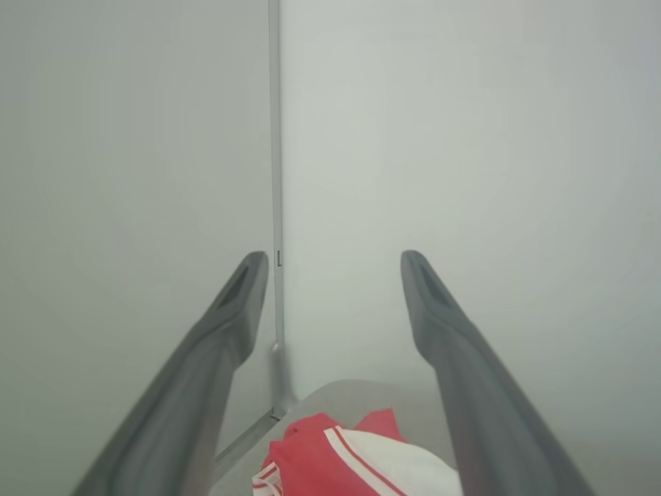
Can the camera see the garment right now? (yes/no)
yes
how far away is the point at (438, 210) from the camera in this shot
24.1in
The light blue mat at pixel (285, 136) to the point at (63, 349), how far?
not visible
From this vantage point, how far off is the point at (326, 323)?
31.2in
